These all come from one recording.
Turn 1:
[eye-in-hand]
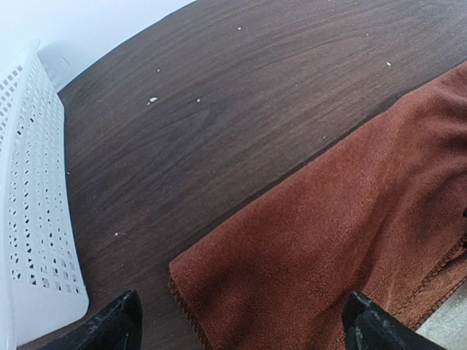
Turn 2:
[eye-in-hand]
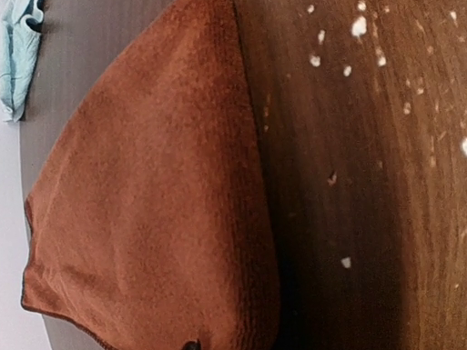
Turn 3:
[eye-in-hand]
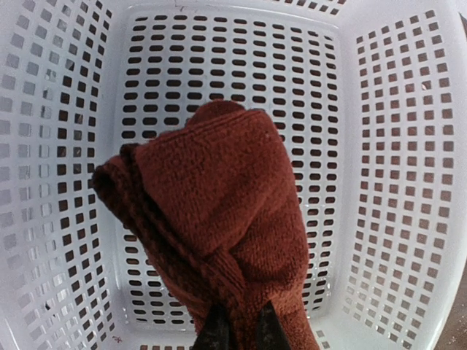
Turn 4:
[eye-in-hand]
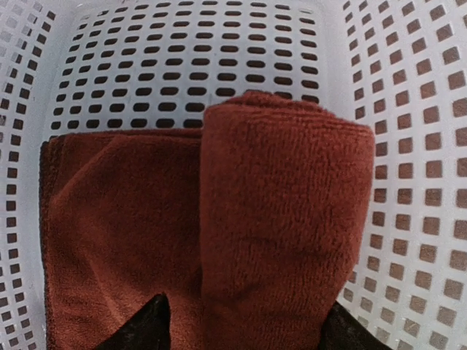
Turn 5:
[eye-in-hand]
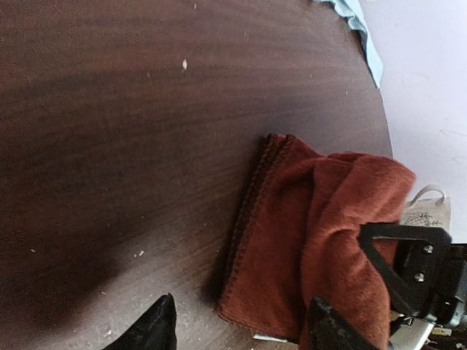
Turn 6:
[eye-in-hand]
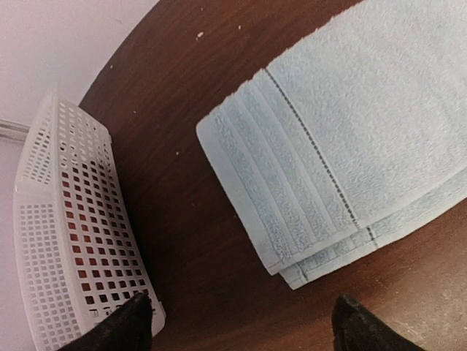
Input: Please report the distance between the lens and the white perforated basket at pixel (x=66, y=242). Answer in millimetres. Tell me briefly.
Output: Roughly 152 mm from the viewpoint.
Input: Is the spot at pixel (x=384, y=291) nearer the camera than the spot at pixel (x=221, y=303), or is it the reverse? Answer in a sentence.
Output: The spot at pixel (x=384, y=291) is in front.
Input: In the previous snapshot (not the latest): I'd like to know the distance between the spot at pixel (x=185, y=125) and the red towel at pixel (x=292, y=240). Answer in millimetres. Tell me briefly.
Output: About 97 mm apart.
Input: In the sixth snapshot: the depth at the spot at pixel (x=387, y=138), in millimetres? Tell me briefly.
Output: Looks like 139 mm.
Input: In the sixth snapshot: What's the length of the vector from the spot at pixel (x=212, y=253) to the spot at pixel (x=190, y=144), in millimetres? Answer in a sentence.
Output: I'd say 103 mm.
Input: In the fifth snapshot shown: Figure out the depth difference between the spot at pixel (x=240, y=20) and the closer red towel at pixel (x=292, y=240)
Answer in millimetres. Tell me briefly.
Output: 25 mm farther.
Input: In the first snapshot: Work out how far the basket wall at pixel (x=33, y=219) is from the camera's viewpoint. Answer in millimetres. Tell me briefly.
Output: Maybe 131 mm.
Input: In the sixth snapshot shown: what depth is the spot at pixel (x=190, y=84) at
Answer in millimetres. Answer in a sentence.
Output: The camera is 241 mm from the spot at pixel (x=190, y=84).
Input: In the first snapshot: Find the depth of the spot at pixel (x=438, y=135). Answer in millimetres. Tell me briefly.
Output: About 155 mm.
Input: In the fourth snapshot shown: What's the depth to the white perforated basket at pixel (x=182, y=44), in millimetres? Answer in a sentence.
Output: It's roughly 129 mm from the lens.
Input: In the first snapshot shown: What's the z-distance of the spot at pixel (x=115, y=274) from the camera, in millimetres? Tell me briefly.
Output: Estimated at 175 mm.
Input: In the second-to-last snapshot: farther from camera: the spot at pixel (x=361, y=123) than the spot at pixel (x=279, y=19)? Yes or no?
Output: yes
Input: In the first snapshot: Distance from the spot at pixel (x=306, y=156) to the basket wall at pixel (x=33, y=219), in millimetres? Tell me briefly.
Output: 209 mm
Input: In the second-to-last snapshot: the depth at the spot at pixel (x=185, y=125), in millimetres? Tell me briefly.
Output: About 139 mm from the camera.
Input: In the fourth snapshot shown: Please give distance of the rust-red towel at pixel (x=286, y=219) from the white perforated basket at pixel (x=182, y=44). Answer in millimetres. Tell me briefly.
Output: Looks like 121 mm.
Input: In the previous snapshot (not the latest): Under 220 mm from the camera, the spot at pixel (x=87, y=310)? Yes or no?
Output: yes
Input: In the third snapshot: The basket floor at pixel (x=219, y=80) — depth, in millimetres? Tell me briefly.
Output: Roughly 171 mm.
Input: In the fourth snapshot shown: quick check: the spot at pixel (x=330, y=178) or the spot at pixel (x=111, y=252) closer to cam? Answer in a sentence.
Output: The spot at pixel (x=330, y=178) is closest.
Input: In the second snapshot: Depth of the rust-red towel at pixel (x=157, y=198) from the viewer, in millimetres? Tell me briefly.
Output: 108 mm.
